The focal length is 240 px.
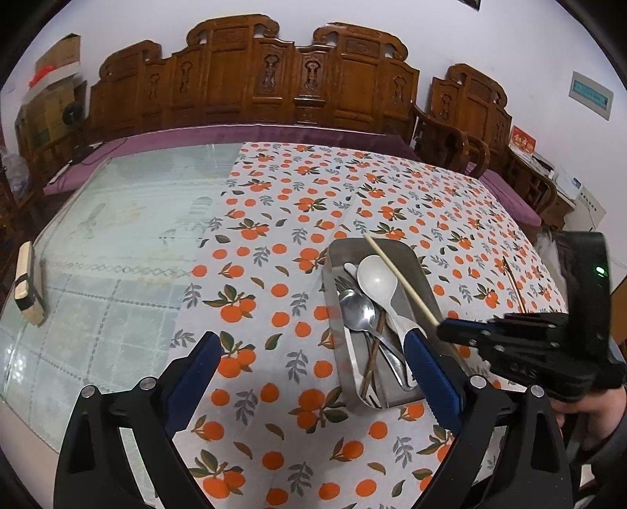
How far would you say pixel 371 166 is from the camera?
59.5cm

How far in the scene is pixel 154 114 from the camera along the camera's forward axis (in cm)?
97.3

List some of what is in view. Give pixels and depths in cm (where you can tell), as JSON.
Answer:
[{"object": "white spoon", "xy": [378, 282], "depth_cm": 30.5}, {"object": "pale chopstick", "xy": [400, 278]}, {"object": "bench", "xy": [219, 135], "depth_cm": 94.3}]

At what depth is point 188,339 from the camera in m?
0.25

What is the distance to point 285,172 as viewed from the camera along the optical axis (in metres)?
0.52

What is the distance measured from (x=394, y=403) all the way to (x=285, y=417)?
0.392 ft

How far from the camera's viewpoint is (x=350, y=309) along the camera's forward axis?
0.26 meters

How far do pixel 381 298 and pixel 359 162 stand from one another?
1.460 ft

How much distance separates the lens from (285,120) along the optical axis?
1107mm

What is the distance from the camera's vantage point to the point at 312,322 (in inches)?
11.23

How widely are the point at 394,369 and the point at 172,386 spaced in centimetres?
24.5

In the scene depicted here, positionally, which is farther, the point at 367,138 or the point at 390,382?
the point at 367,138

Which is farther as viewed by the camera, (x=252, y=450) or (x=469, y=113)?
(x=469, y=113)

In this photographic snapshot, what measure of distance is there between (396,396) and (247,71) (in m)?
1.44

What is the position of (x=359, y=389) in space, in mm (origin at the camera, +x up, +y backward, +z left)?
(-133, -232, -50)

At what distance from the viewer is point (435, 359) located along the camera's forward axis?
86 mm

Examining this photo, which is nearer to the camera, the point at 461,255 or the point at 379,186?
the point at 461,255

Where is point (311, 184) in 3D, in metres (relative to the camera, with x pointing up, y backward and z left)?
(0.174, -0.492, 0.004)
